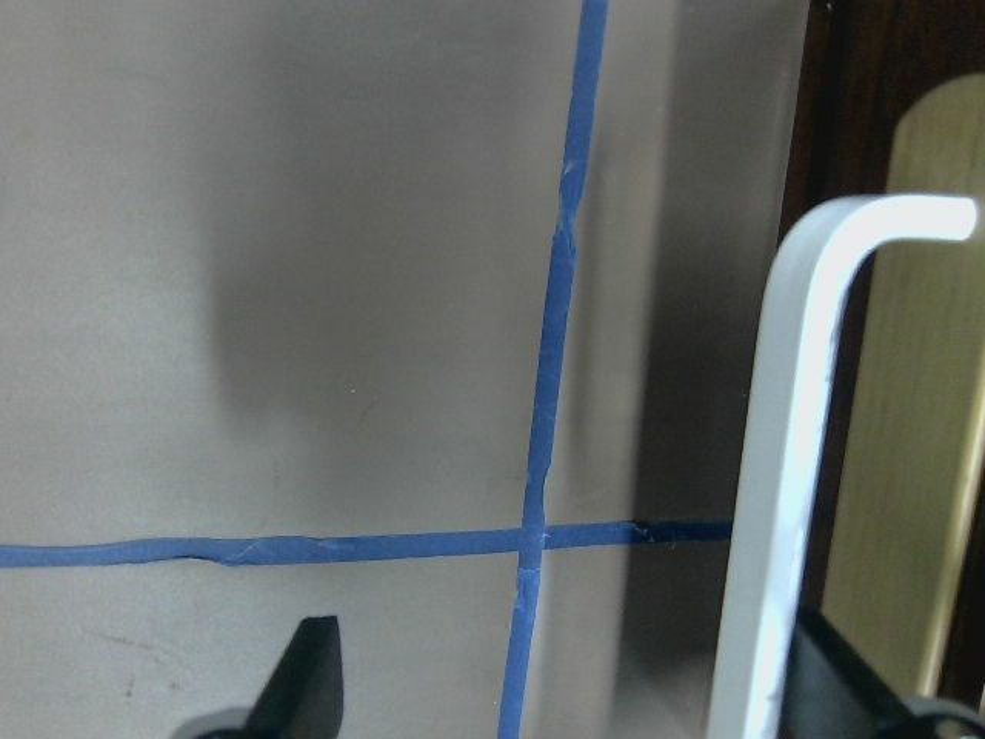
Query: What's the forward offset of the white handle from the fingertips along the tool axis? Report lengths in mm. No need to be exact. Don't use digits.
Result: twenty-six millimetres
Query: Could you work out how far sideways the hand has to go to line up with the white handle? Report lengths in mm. No need to be exact. Don't use digits.
Result: right by sixty-eight millimetres
Query: Tell me whether the white handle is above or below the gripper axis in the wrist view, and how far. Report lengths in mm. No need to be exact. Don't use digits.
Result: up by eighty-six millimetres
